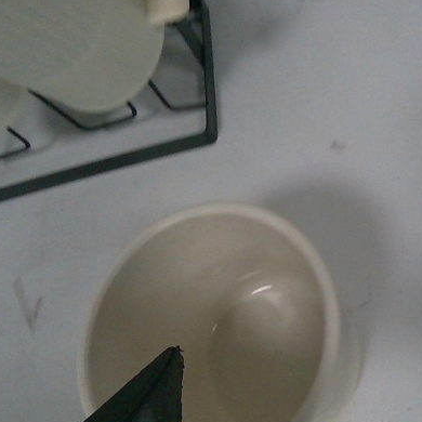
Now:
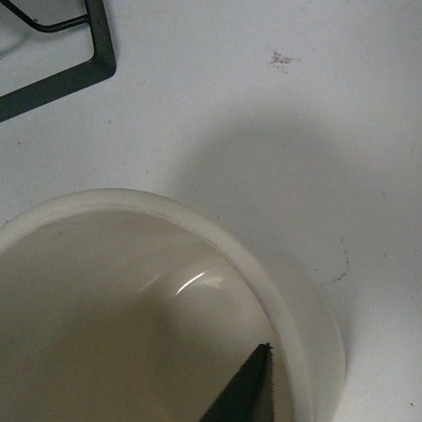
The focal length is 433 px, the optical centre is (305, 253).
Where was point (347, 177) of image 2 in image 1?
[377, 233]
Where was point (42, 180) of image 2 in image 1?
[148, 210]
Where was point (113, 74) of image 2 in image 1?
[213, 142]
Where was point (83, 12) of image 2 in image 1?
[203, 99]
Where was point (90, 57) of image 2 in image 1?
[202, 130]
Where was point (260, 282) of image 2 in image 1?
[318, 265]
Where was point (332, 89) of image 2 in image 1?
[373, 170]
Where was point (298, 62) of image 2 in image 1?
[350, 149]
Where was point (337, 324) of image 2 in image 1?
[357, 340]
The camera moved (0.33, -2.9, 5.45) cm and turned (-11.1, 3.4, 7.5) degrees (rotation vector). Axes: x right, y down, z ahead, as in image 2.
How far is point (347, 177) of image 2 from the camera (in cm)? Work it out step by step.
Match in image 1: (377, 233)
Lens distortion: small
With the camera's turn undone = (377, 233) rotated by (11.1, -3.4, -7.5) degrees = (344, 140)
Shift in y = 140 - 177 = -37 px
Pixels from centre = 140 - 253 = -113 px
Depth = (focal length × move down - pixels from centre × move ahead) / shift = (433 × (-2.9) - (-113) × 5.45) / (-37) = (-1255.7 - (-615.85)) / (-37) = -639.85 / (-37) = 17.3 cm
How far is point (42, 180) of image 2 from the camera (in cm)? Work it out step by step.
Match in image 1: (148, 210)
Lens distortion: small
With the camera's turn undone = (148, 210) rotated by (11.1, -3.4, -7.5) degrees = (102, 145)
Shift in x = 102 - 42 = 60 px
Pixels from centre = 102 - 305 = -203 px
Depth = (focal length × move right - pixels from centre × move ahead) / shift = (433 × 0.33 - (-203) × 5.45) / 60 = (142.89 - (-1106.35)) / 60 = 1249.24 / 60 = 20.8 cm
